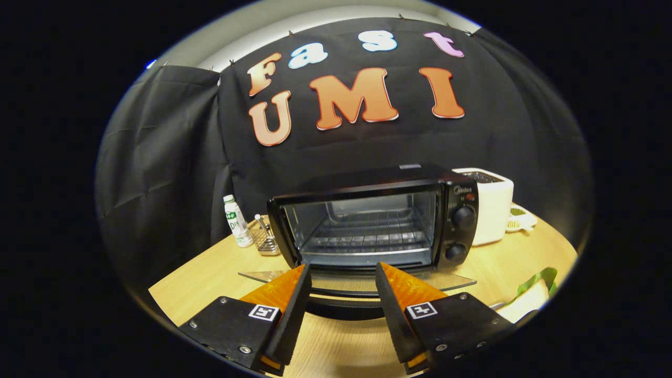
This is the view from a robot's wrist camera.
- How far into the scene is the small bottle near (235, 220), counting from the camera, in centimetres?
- Approx. 42.8 centimetres.
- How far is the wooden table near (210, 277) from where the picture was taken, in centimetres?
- Approx. 29.7 centimetres.
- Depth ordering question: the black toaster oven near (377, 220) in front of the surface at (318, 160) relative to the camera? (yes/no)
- Yes.
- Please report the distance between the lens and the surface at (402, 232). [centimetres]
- Approx. 33.7 centimetres.
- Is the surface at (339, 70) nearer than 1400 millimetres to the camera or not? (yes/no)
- Yes.
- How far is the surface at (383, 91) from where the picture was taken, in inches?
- Approx. 21.8 inches.
